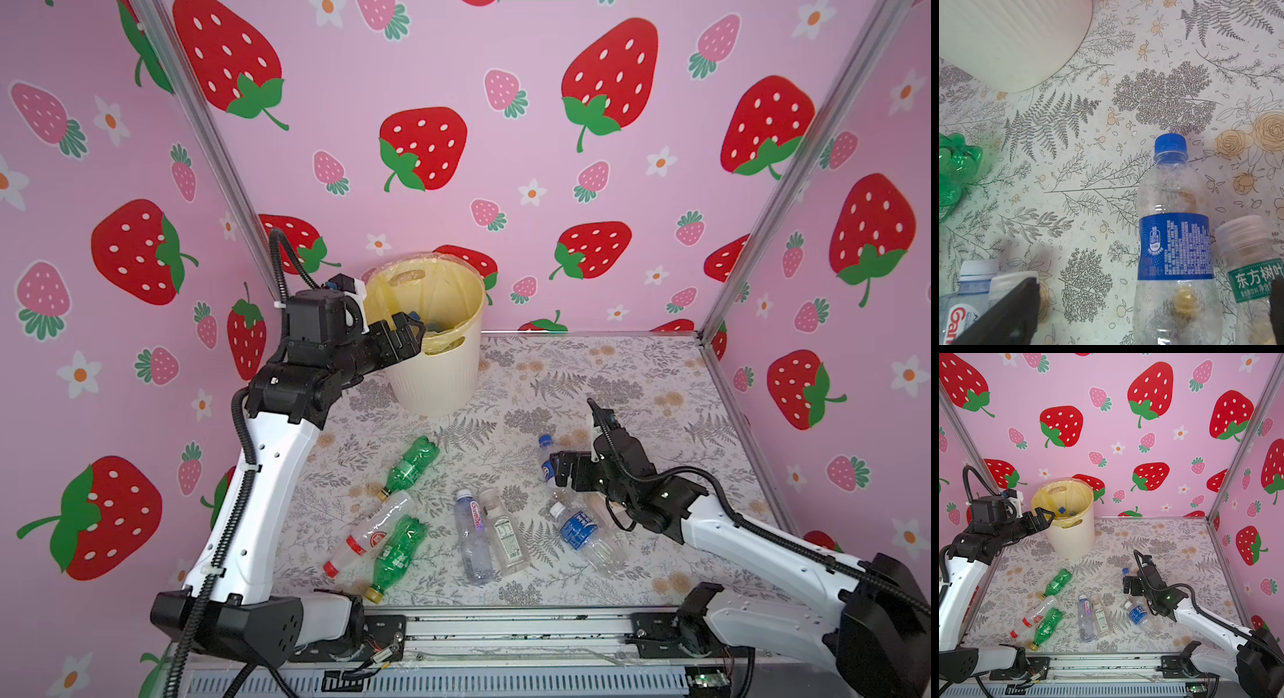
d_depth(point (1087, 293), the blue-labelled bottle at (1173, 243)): 0.083 m
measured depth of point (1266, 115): 0.204 m
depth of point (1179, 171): 0.194 m
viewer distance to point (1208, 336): 0.153 m
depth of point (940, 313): 0.253 m
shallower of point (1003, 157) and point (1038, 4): point (1038, 4)
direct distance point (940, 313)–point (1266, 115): 0.347 m
